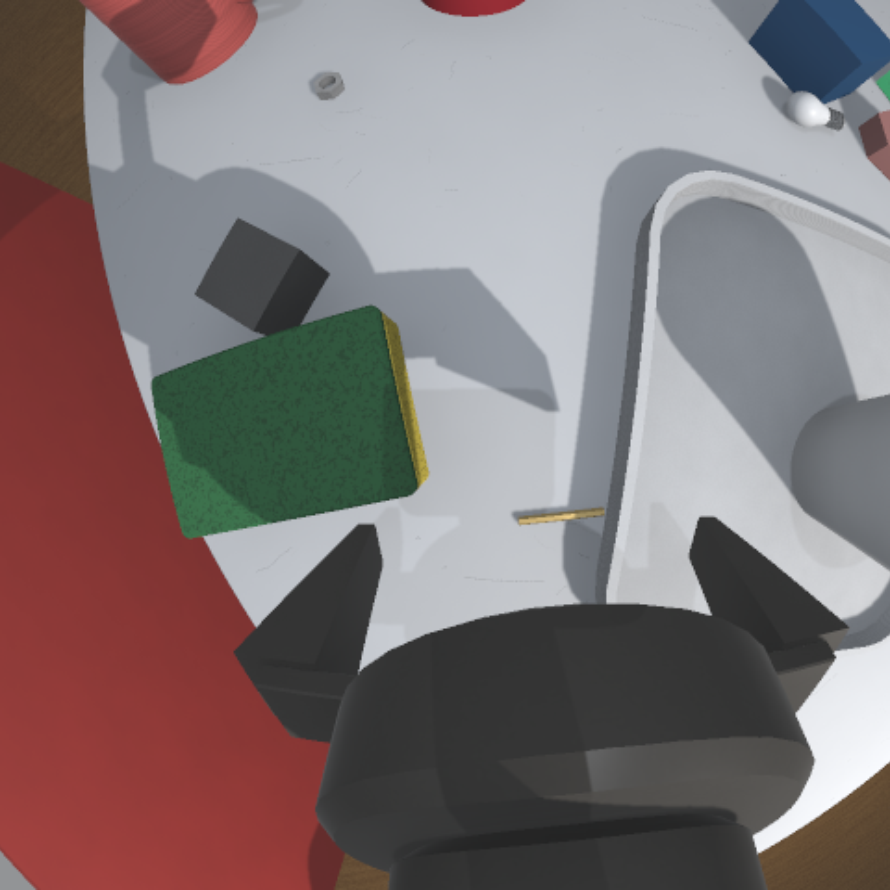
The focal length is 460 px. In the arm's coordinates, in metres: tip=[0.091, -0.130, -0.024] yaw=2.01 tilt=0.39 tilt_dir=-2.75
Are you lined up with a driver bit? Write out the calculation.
Driver bit: at (560, 516)
Where the gripper would land: (527, 505)
Offset right in the picture: about 0.014 m
Offset up in the picture: about -0.004 m
Picture right, in the arm's axes = (cos(yaw), sin(yaw)) = (cos(2.01), sin(2.01)) = (-0.425, 0.905)
Picture up, in the arm's axes = (-sin(yaw), cos(yaw)) = (-0.905, -0.425)
Move = offset right * picture right + offset up * picture up = 0.014 * (-0.425, 0.905) + (-0.004) * (-0.905, -0.425) = (-0.002, 0.014) m
Goal = tip + move = (0.091, -0.130) + (-0.002, 0.014) = (0.089, -0.116) m
Distance to move = sqrt((-0.002)^2 + 0.014^2) = 0.014 m
Lined up (within 0.02 m)? 0.014 < 0.02, so yes
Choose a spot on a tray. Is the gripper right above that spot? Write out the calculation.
Tray: at (750, 382)
Where the gripper would land: (527, 505)
Offset right in the picture: about 0.096 m
Offset up in the picture: about 0.050 m
Picture right, in the arm's axes = (cos(yaw), sin(yaw)) = (cos(2.01), sin(2.01)) = (-0.425, 0.905)
Picture up, in the arm's axes = (-sin(yaw), cos(yaw)) = (-0.905, -0.425)
Move = offset right * picture right + offset up * picture up = 0.096 * (-0.425, 0.905) + 0.050 * (-0.905, -0.425) = (-0.086, 0.066) m
Goal = tip + move = (0.091, -0.130) + (-0.086, 0.066) = (0.005, -0.064) m
Distance to move = sqrt((-0.086)^2 + 0.066^2) = 0.108 m
Lined up (within 0.02 m)? 0.108 >= 0.02, so no
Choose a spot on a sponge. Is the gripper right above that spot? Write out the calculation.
Sponge: at (290, 425)
Where the gripper would land: (527, 505)
Offset right in the picture: about -0.081 m
Offset up in the picture: about 0.035 m
Picture right, in the arm's axes = (cos(yaw), sin(yaw)) = (cos(2.01), sin(2.01)) = (-0.425, 0.905)
Picture up, in the arm's axes = (-sin(yaw), cos(yaw)) = (-0.905, -0.425)
Move = offset right * picture right + offset up * picture up = -0.081 * (-0.425, 0.905) + 0.035 * (-0.905, -0.425) = (0.003, -0.088) m
Goal = tip + move = (0.091, -0.130) + (0.003, -0.088) = (0.094, -0.218) m
Distance to move = sqrt(0.003^2 + (-0.088)^2) = 0.088 m
Lined up (within 0.02 m)? 0.088 >= 0.02, so no
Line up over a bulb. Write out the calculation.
Bulb: at (813, 112)
Where the gripper would land: (527, 505)
Offset right in the picture: about 0.147 m
Offset up in the picture: about 0.191 m
Picture right, in the arm's axes = (cos(yaw), sin(yaw)) = (cos(2.01), sin(2.01)) = (-0.425, 0.905)
Picture up, in the arm's axes = (-sin(yaw), cos(yaw)) = (-0.905, -0.425)
Move = offset right * picture right + offset up * picture up = 0.147 * (-0.425, 0.905) + 0.191 * (-0.905, -0.425) = (-0.235, 0.052) m
Goal = tip + move = (0.091, -0.130) + (-0.235, 0.052) = (-0.144, -0.078) m
Distance to move = sqrt((-0.235)^2 + 0.052^2) = 0.241 m
Lined up already (within 0.02 m)? 0.241 >= 0.02, so no
